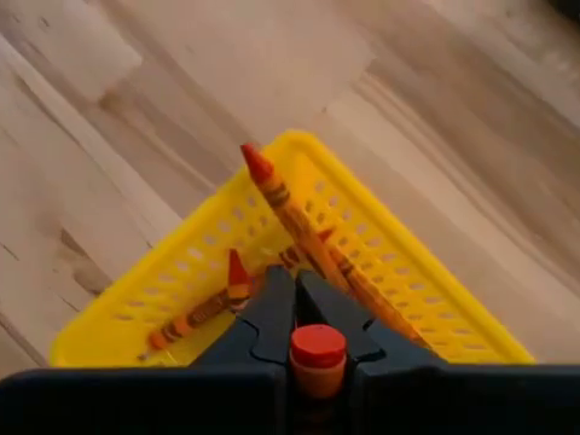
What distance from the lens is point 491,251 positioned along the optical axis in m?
0.186

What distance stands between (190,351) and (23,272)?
0.091 m

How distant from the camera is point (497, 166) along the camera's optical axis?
19.2 cm

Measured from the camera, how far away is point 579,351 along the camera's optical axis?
0.179 meters

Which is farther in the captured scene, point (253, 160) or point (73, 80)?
point (73, 80)

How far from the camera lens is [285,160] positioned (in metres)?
0.135

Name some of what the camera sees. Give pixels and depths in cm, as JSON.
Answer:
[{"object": "orange-red crayon", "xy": [315, 358], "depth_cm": 6.1}]

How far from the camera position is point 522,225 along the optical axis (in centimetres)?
18.8

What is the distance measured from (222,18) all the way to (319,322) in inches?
7.16

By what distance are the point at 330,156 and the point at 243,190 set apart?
31 mm

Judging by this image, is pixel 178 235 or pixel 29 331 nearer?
pixel 178 235

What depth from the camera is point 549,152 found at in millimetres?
194

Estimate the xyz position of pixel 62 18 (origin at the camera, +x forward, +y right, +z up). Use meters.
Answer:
(0.202, -0.123, 0.108)

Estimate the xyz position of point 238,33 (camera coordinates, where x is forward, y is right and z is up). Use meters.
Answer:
(0.201, -0.027, 0.096)

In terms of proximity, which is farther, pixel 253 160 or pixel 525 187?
pixel 525 187

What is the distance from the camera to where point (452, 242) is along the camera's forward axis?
0.186 metres

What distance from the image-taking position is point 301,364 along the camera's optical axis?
0.061 meters

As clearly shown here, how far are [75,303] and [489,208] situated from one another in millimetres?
200
